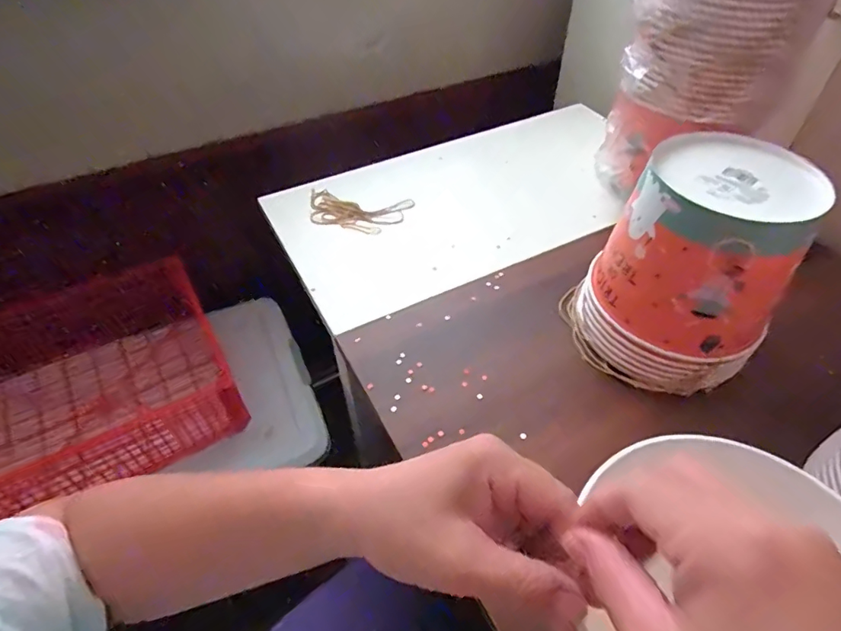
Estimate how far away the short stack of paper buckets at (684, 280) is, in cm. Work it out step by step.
Edge pixels: (759, 139), (632, 386)
Physical size ≈ 25.0 cm
Apparent size = √((759 - 632)² + (386 - 139)²) = 278 px
Focal length ≈ 490 px
Depth = focal length × physical size / apparent size = 490 × 25.0 / 278 = 44.1 cm
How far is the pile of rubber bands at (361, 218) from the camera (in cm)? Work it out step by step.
Edge pixels: (310, 195), (413, 207)
Physical size ≈ 13.6 cm
Apparent size = √((413 - 310)² + (207 - 195)²) = 104 px
Depth = focal length × physical size / apparent size = 490 × 13.6 / 104 = 64.1 cm
